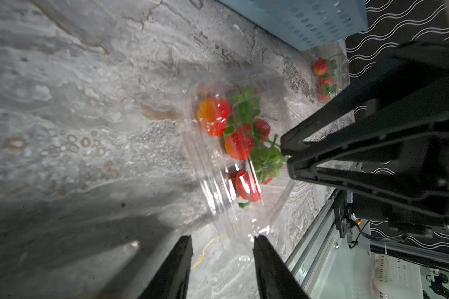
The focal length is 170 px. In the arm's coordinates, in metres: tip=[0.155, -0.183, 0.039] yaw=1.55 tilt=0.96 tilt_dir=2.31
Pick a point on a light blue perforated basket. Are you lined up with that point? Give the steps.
Light blue perforated basket: pixel (316, 24)
Spot straight below the gripper: (190, 234)
Gap right in the picture ~ 0.129 m
Gap up in the picture ~ 0.196 m
Picture right, in the arm's axes = (cos(yaw), sin(yaw)) = (cos(1.55), sin(1.55)) = (0.021, 1.000)
Picture up, in the arm's axes = (-sin(yaw), cos(yaw)) = (-1.000, 0.021)
Move = gap right * picture right + gap up * picture up = 0.129 * (0.021, 1.000) + 0.196 * (-1.000, 0.021) = (-0.193, 0.133) m
Target = tip + move = (0.155, -0.183) + (-0.193, 0.133) = (-0.038, -0.050) m
Distance to move = sqrt((-0.193)**2 + 0.133**2) = 0.234 m
Lined up (within 0.02 m)? 0.234 >= 0.02, so no
